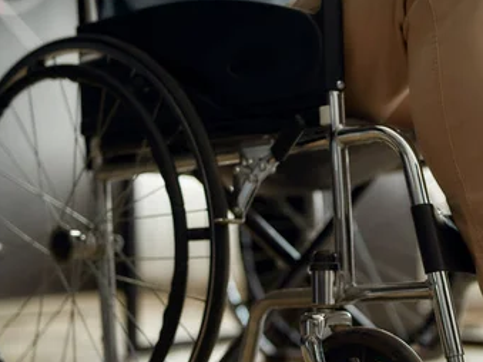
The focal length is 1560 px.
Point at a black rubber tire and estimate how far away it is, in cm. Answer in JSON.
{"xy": [217, 250], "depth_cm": 212.7}
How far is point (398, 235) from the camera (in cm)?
333.6
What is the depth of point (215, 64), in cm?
219.6
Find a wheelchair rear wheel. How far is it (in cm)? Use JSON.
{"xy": [81, 235], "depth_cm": 236.7}
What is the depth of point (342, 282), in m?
2.042
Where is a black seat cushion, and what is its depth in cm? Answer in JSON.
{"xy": [232, 57], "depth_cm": 217.7}
